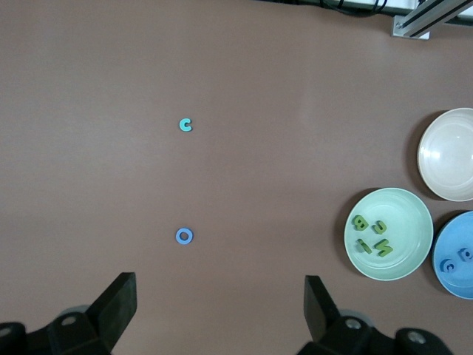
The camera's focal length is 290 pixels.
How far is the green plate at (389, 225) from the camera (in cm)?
62.1
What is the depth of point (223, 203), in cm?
58.3
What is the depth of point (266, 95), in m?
0.577
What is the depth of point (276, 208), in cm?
59.4
